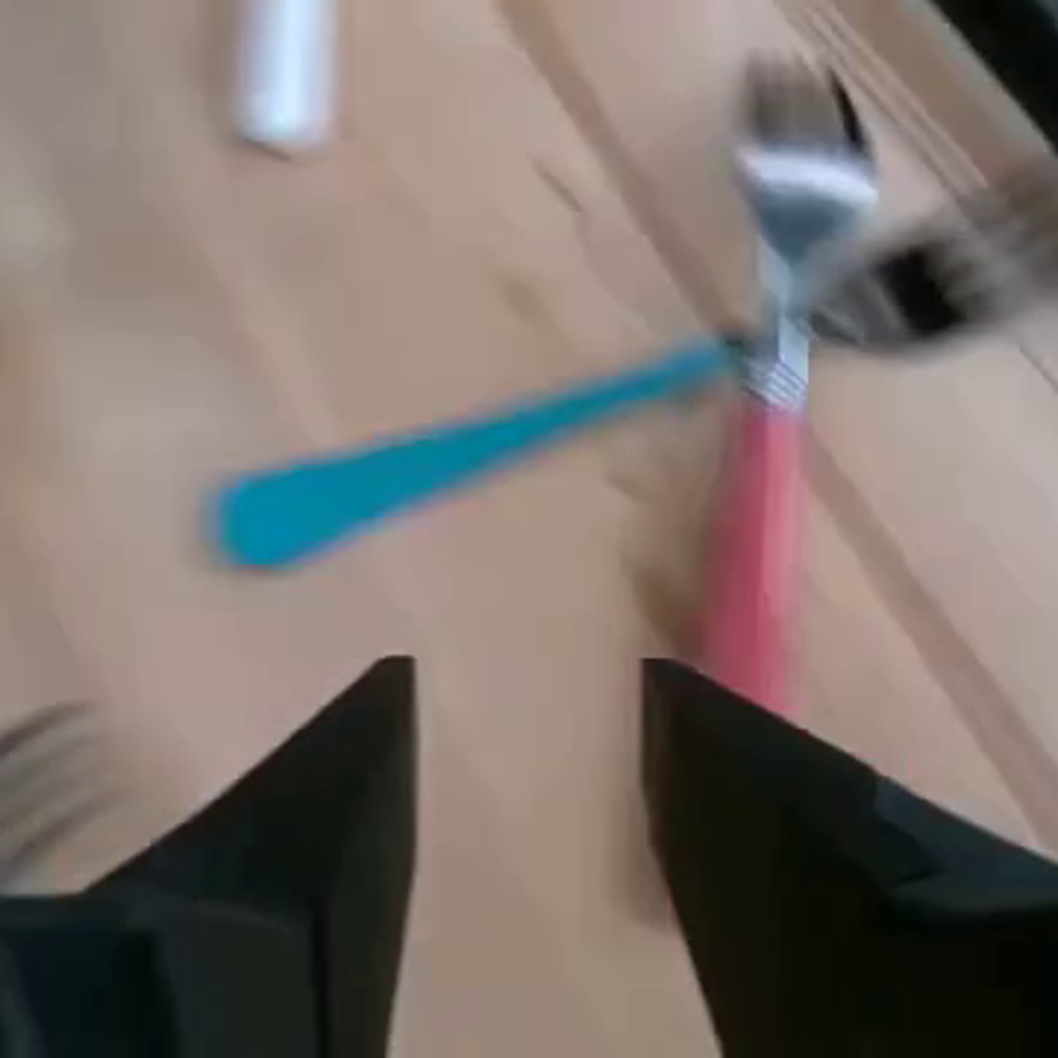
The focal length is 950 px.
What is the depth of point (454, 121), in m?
0.215
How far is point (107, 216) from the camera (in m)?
0.210
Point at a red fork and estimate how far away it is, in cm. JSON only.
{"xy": [756, 545], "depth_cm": 17.6}
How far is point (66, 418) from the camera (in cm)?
19.6
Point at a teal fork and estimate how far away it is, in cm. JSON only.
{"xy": [462, 454], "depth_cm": 19.1}
